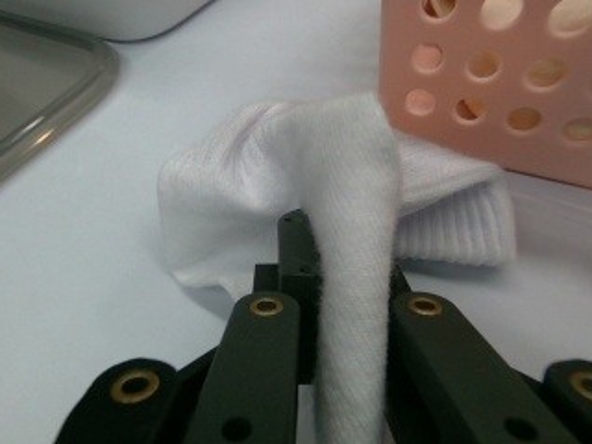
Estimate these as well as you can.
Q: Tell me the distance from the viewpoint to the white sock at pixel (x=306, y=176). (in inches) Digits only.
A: 3.4
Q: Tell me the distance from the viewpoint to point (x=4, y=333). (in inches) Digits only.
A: 4.5
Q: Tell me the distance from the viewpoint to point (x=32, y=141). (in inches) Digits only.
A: 6.3
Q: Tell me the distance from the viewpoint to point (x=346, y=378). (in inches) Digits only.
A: 2.7
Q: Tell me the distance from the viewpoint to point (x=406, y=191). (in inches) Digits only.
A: 3.7
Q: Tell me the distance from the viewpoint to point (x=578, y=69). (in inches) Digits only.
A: 3.9
